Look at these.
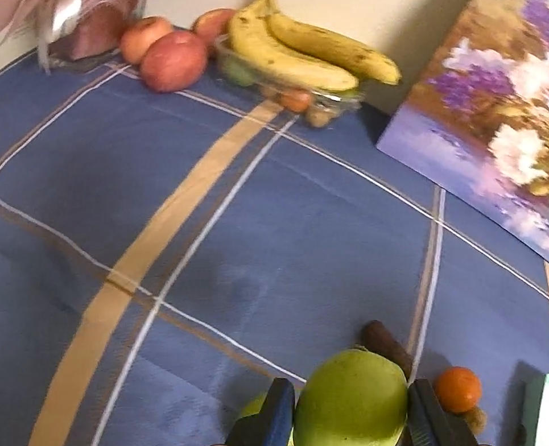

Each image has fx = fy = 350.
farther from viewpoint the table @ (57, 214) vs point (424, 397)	The table @ (57, 214)
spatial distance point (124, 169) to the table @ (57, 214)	2.9 in
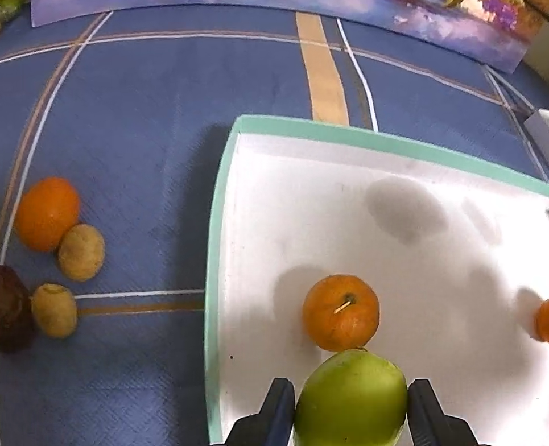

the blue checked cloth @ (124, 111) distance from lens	8.5 in
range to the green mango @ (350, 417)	3.5 in
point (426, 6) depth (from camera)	12.4 in
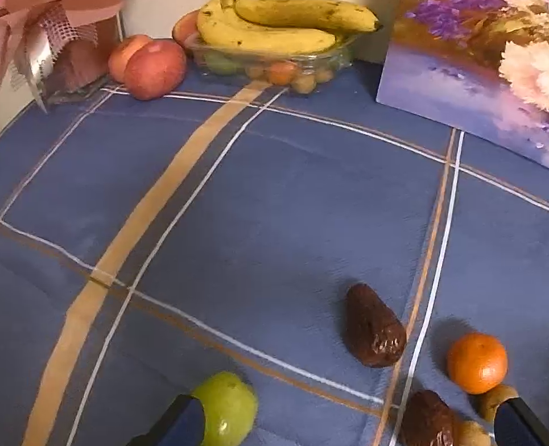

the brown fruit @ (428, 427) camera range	5.7 in
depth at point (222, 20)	14.3 in
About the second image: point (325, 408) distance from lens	3.7 in
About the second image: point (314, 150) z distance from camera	8.2 in
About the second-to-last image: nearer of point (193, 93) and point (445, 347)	Point (445, 347)
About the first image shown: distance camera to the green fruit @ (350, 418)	3.6 in
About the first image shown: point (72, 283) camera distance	8.9 in
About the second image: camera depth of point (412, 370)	6.3 in
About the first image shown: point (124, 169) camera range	11.8 in
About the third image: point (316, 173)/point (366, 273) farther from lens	Point (316, 173)
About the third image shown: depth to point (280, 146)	12.5 in
